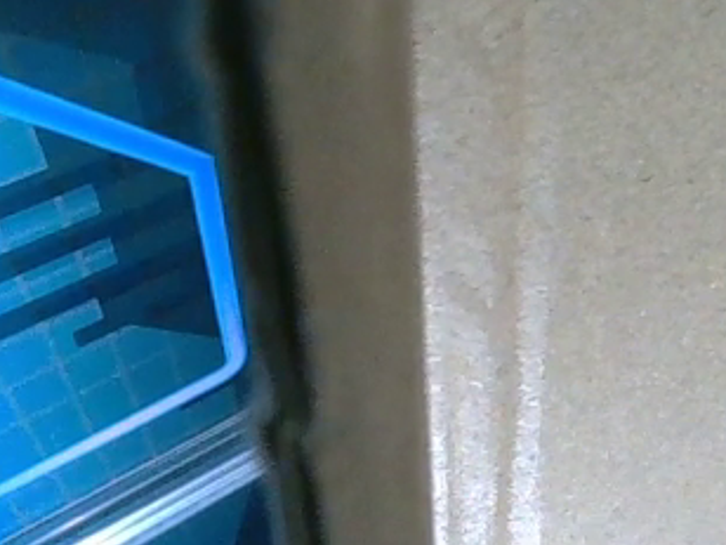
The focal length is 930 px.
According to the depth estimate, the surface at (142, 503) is 0.707 m from the camera.
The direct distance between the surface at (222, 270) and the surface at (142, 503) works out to 0.212 m.
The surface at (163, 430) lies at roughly 0.709 m from the camera.
